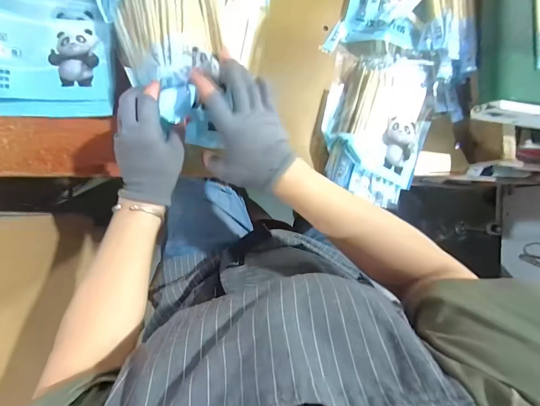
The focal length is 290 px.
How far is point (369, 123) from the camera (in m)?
0.45
